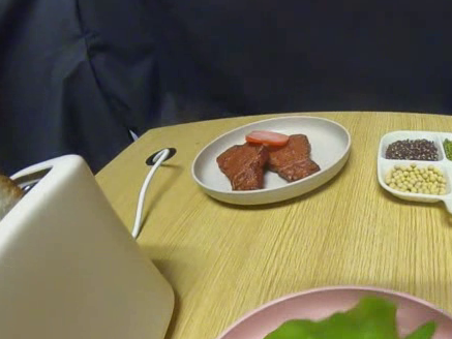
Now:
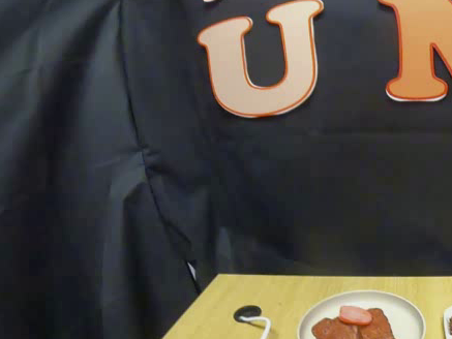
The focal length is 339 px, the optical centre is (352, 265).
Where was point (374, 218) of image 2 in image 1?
[318, 61]
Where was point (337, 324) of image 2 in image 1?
[244, 146]
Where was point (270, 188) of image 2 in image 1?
[208, 43]
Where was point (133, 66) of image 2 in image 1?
out of view
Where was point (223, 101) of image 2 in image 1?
out of view
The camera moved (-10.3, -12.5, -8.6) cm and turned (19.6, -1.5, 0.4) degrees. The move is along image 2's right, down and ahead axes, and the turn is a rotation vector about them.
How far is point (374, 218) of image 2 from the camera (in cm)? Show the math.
Match in image 1: (318, 61)
Lens distortion: too large to triangulate
Depth: about 75.7 cm
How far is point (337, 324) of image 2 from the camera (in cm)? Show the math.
Match in image 1: (244, 146)
Lens distortion: too large to triangulate
Depth: about 51.4 cm
